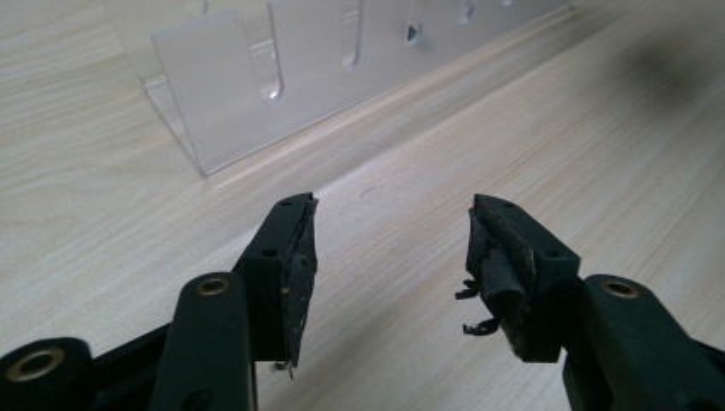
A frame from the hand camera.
Prompt: More than 0.11 m between the camera and the spot at pixel (635, 43)?
A. Yes
B. No
Response: A. Yes

Prompt: what depth is the spot at pixel (129, 348) at
A. 0.036 m
B. 0.065 m
Response: B. 0.065 m

Prompt: Please tell me the depth of the rack at pixel (223, 88) as seen from the camera.
A. 0.531 m
B. 0.262 m
C. 1.075 m
D. 0.129 m
Response: D. 0.129 m

Prompt: Farther one, the spot at pixel (481, 72) or the spot at pixel (158, 285)?
A. the spot at pixel (481, 72)
B. the spot at pixel (158, 285)
Response: A. the spot at pixel (481, 72)

